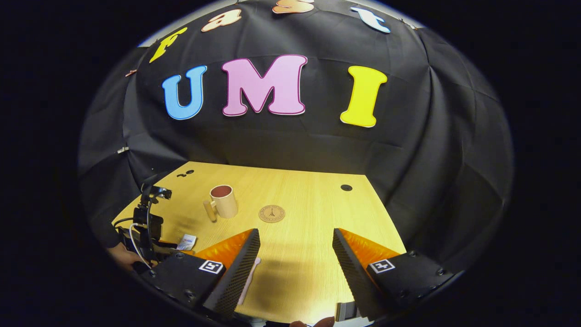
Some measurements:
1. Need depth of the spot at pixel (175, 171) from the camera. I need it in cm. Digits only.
69.5
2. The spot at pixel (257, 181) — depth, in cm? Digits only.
64.2
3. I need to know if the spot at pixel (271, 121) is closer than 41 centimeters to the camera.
Nope
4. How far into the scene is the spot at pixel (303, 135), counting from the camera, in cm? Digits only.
62.9
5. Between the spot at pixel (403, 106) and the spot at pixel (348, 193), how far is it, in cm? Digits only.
52.9
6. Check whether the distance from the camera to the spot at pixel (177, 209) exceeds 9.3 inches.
Yep
